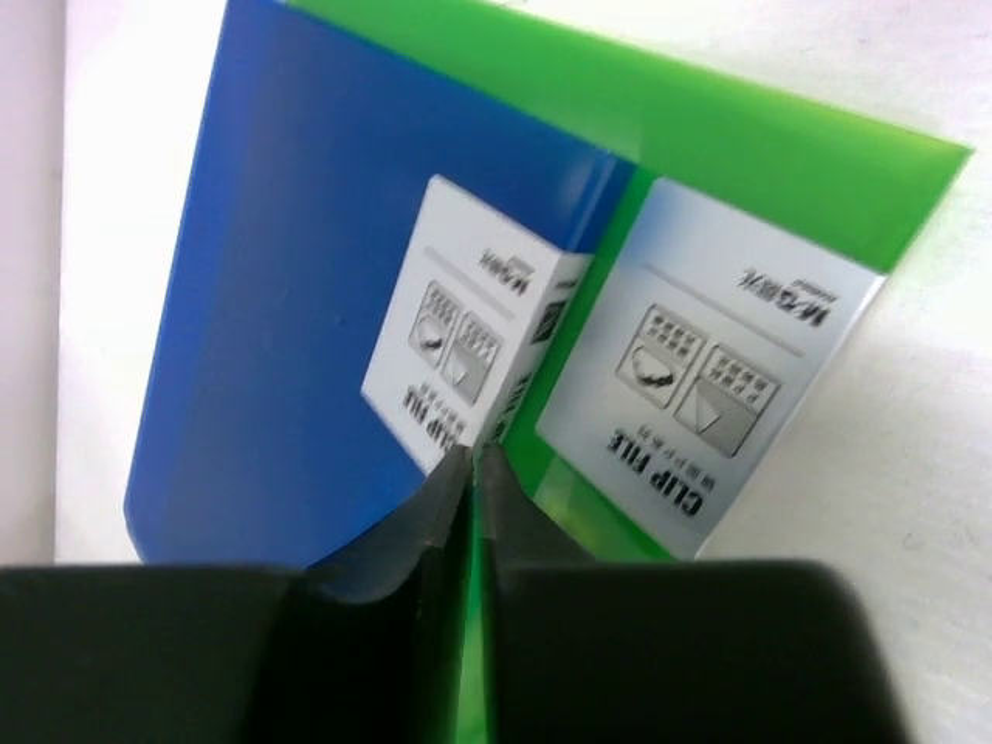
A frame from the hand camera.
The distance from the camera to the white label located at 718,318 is 13.6 cm.
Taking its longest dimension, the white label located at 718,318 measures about 7.3 cm.
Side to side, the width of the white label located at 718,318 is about 5.1 cm.
